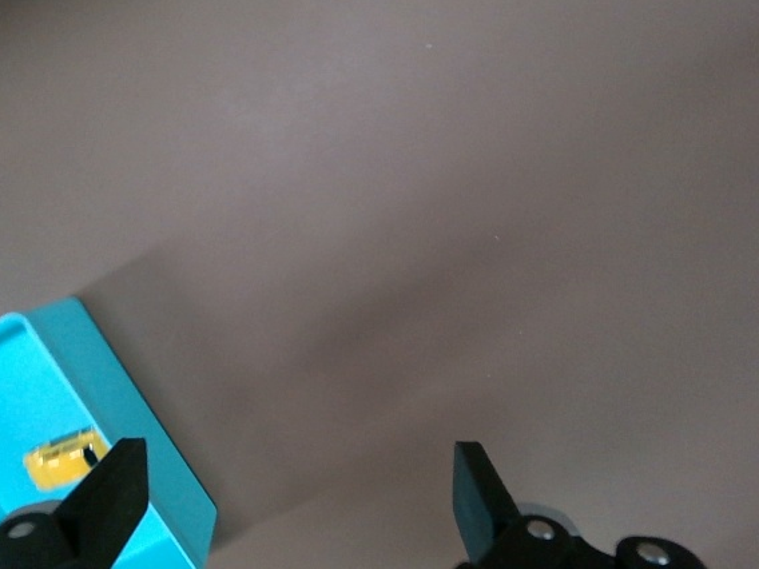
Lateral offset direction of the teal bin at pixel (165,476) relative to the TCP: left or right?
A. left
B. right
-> A
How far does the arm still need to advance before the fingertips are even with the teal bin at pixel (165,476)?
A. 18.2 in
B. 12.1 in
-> B
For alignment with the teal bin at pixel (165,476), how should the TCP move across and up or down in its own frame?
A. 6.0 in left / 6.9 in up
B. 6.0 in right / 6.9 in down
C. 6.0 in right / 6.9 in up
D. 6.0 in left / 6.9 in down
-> D
